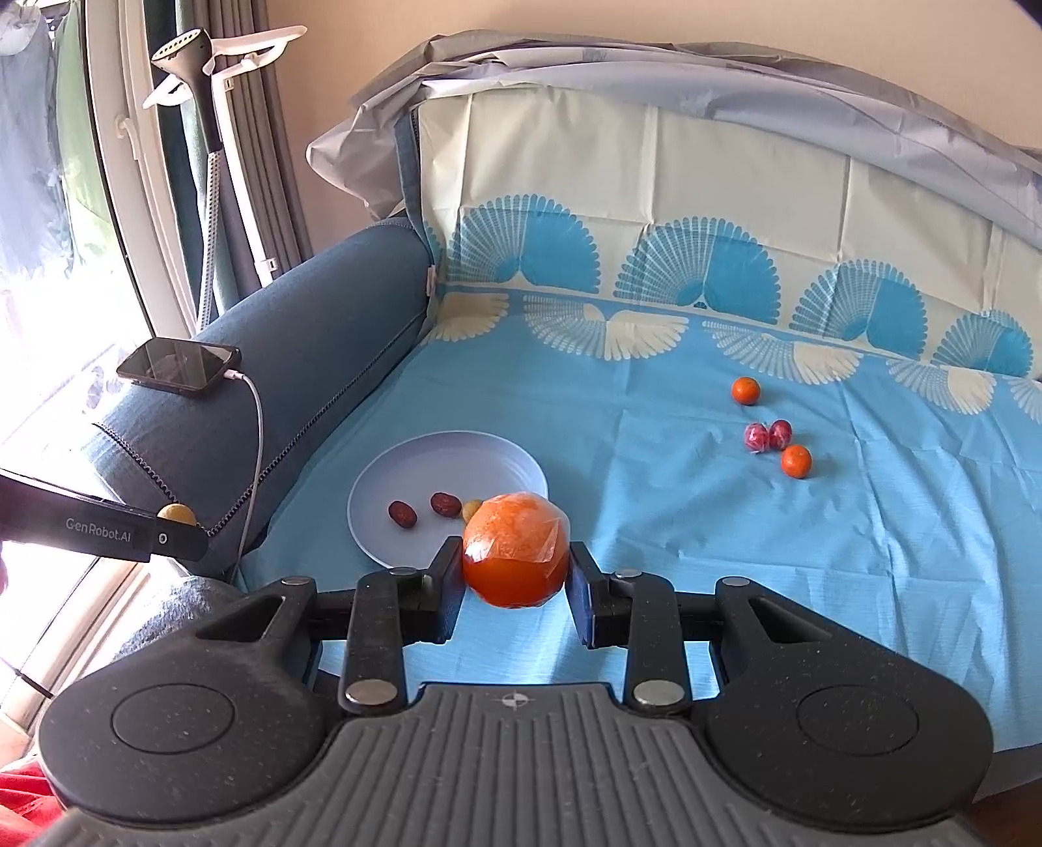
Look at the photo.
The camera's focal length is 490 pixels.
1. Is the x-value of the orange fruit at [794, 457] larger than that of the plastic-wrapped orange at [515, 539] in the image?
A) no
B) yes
B) yes
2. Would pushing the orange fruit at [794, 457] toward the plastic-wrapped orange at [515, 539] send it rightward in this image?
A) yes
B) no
B) no
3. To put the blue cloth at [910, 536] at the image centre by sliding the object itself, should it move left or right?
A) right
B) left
B) left
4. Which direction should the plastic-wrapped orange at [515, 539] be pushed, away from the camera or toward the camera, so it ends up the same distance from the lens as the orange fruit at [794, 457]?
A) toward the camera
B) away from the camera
B) away from the camera
